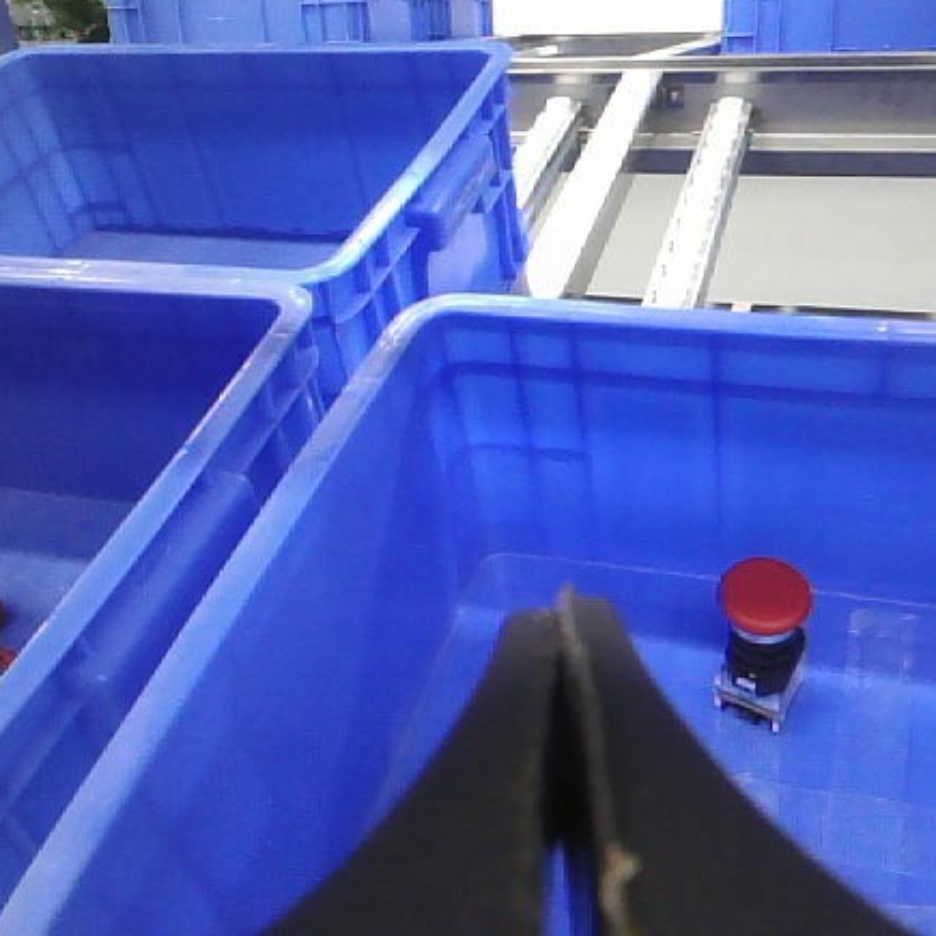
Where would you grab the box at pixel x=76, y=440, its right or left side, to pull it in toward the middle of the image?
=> right
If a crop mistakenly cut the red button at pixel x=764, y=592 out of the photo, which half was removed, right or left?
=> right
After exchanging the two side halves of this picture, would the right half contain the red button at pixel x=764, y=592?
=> no
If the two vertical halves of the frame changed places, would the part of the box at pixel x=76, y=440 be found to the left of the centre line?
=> no
